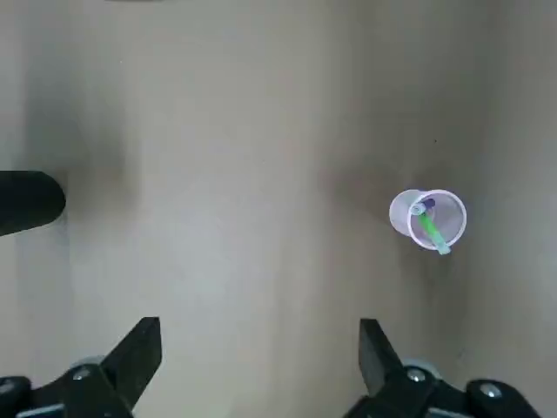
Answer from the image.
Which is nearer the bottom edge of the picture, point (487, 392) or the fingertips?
Point (487, 392)
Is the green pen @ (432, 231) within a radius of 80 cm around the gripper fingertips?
Yes
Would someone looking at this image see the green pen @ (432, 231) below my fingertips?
No
